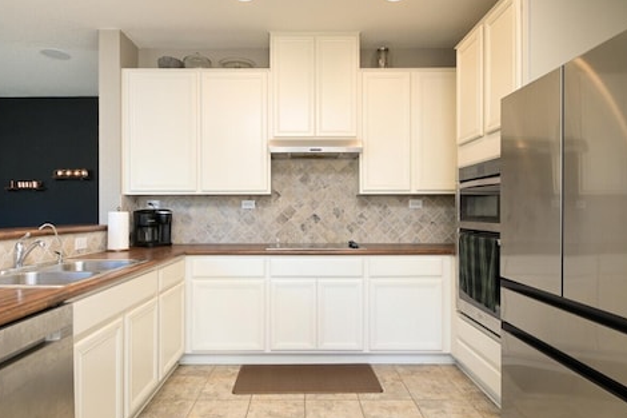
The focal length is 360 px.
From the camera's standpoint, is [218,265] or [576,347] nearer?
[576,347]

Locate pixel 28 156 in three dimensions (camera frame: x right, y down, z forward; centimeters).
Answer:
(-388, -71, 483)

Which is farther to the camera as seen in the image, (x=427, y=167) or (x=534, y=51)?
(x=427, y=167)

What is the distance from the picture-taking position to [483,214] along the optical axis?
2.27 meters

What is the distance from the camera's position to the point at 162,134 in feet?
9.74

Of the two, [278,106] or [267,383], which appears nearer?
[267,383]

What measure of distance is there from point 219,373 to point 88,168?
3.71 meters

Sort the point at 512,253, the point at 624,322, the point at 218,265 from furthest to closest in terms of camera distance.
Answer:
the point at 218,265, the point at 512,253, the point at 624,322

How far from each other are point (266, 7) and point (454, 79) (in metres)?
1.60

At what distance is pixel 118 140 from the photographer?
9.56 feet

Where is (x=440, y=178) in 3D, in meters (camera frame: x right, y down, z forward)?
(1.06, -0.26, 3.07)

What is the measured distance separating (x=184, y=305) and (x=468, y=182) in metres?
2.20

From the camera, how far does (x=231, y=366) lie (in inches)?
109

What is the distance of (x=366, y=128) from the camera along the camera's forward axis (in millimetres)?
3048

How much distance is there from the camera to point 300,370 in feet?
8.86

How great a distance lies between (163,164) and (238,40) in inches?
48.7

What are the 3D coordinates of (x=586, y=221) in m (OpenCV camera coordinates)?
(0.92, 0.04, 1.27)

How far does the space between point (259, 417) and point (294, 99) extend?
2271mm

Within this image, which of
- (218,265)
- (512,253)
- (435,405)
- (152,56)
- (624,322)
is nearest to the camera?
(624,322)

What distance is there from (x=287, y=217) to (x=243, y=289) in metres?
0.83

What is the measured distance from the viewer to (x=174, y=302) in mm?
2506

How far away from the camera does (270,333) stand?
2756 mm

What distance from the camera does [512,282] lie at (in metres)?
1.70
